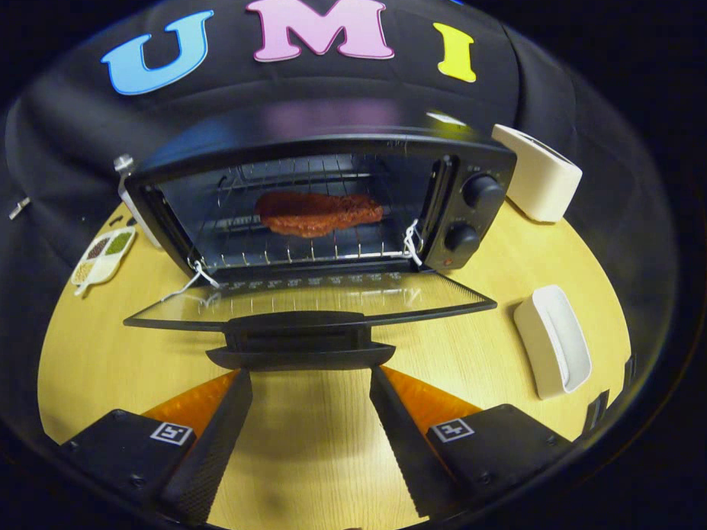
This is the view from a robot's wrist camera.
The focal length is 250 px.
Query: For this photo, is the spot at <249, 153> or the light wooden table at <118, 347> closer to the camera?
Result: the spot at <249, 153>
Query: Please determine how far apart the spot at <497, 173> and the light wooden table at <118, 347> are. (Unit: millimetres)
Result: 510 millimetres
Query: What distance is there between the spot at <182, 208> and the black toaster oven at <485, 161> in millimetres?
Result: 301 millimetres
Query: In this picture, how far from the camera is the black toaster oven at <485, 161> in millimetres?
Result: 185 millimetres
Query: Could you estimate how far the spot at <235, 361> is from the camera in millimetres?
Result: 128 millimetres
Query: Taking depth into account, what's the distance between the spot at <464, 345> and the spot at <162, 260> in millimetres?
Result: 452 millimetres
